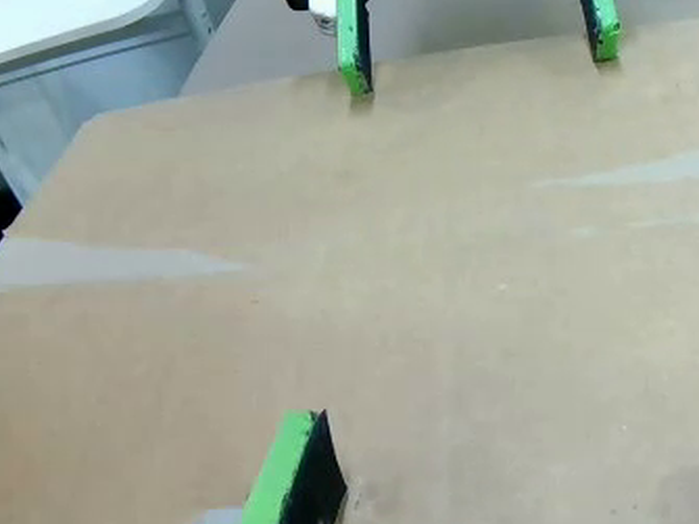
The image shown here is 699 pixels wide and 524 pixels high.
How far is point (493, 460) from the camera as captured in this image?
0.492 ft

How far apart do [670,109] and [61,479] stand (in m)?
0.208

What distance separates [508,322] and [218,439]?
0.075 meters

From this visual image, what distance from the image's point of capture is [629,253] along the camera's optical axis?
18.1 centimetres

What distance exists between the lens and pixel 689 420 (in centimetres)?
14.2

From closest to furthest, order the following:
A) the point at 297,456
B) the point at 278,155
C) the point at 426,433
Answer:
1. the point at 297,456
2. the point at 426,433
3. the point at 278,155

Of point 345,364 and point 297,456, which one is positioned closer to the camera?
point 297,456

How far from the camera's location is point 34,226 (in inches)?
10.83

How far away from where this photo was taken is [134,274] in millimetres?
234

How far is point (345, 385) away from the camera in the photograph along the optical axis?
177 mm

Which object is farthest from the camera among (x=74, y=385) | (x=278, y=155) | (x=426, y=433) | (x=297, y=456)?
(x=278, y=155)

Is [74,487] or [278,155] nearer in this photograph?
[74,487]

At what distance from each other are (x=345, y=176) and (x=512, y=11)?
35.4cm

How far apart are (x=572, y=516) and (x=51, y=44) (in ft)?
2.742

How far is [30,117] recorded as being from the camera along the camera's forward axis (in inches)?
62.73

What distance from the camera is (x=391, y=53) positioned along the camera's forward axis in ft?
1.753

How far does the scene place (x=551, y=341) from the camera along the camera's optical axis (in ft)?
0.553

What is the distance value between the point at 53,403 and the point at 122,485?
0.136 ft

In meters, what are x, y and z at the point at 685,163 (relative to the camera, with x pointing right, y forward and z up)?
(0.095, 0.198, 0.028)

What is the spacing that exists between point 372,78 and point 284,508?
0.200 metres

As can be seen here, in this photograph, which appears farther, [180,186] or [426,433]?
[180,186]

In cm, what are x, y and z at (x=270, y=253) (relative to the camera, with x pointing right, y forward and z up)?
(-2.4, 22.2, 0.2)

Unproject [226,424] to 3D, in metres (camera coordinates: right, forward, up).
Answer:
(-0.030, 0.178, -0.039)
